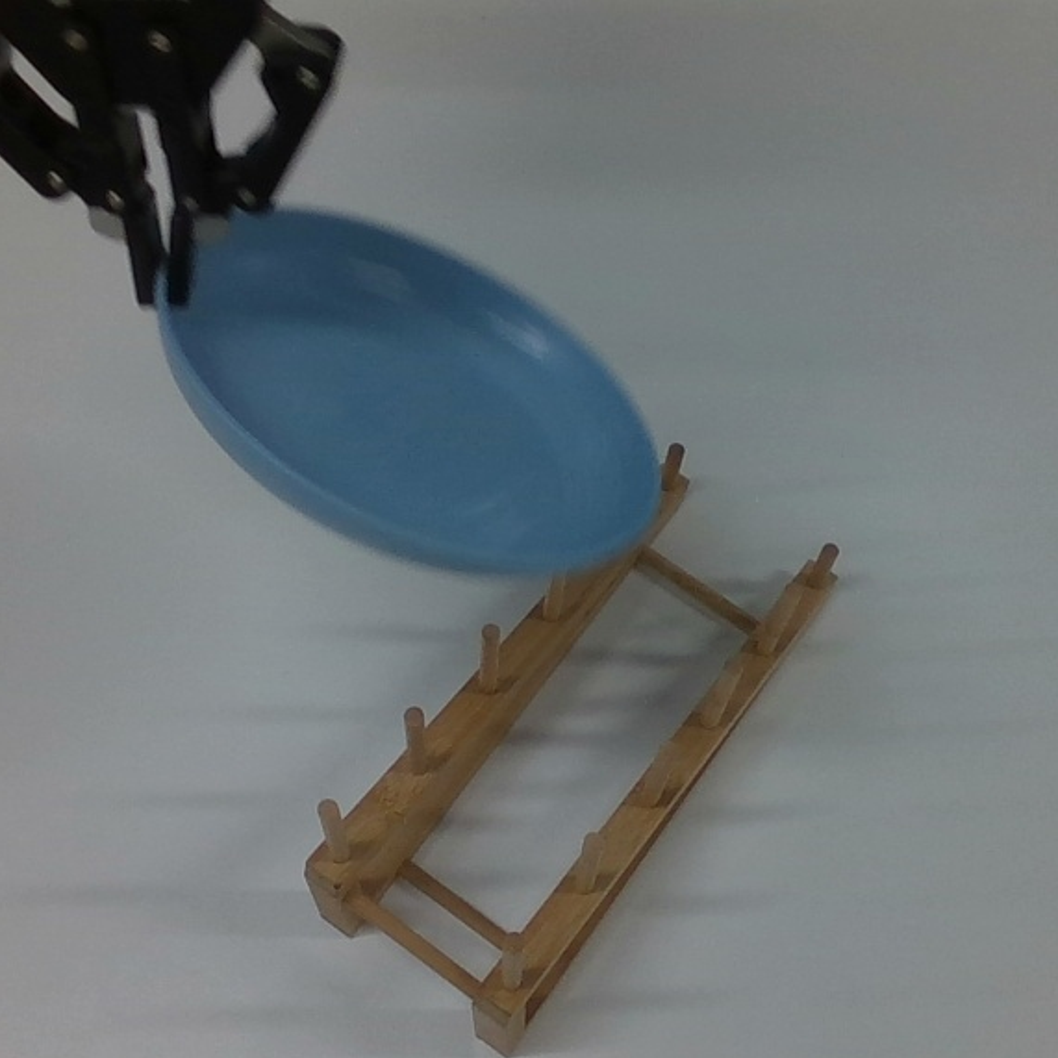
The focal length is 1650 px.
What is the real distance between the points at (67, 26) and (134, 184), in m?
0.06
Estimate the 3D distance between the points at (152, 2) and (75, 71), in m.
0.03
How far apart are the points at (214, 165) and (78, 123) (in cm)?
4.4
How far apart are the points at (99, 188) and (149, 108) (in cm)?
3.8
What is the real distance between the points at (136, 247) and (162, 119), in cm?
5.3
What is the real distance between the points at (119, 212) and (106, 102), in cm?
4.2
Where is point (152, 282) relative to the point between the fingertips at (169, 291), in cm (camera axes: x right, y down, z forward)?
-0.4, -0.2, -0.8
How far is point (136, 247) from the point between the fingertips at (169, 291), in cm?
2.7
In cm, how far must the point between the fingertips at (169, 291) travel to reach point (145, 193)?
3.6
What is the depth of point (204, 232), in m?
0.55
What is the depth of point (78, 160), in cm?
53.8
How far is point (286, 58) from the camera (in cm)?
51.4
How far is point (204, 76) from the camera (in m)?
0.51
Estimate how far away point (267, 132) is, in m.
0.52
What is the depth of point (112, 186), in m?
0.54
